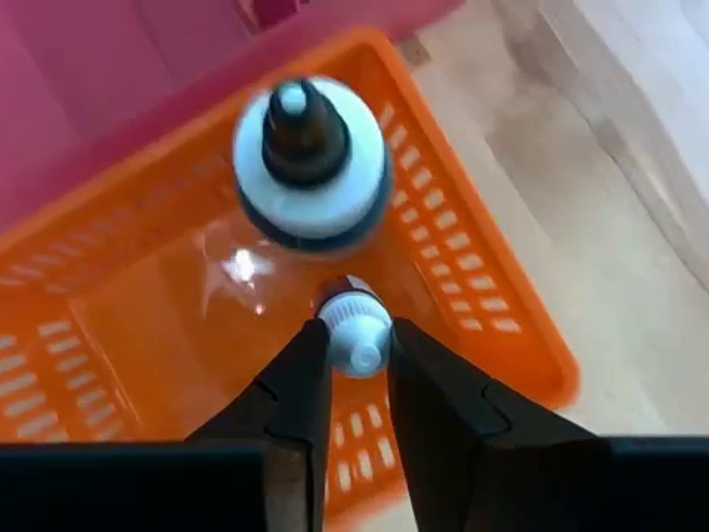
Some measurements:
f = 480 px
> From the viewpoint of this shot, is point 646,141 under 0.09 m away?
no
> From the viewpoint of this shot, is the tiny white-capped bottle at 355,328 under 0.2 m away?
yes
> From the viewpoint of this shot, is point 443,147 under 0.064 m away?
no
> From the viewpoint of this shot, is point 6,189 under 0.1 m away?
no
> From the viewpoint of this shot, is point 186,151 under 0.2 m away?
yes
